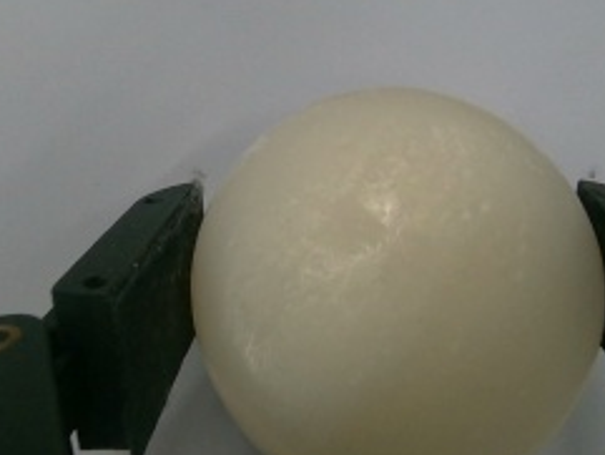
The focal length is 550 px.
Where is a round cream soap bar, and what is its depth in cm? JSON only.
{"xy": [400, 280], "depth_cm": 7.1}
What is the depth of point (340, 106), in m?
0.09
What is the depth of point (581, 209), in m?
0.08
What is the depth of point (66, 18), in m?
0.14
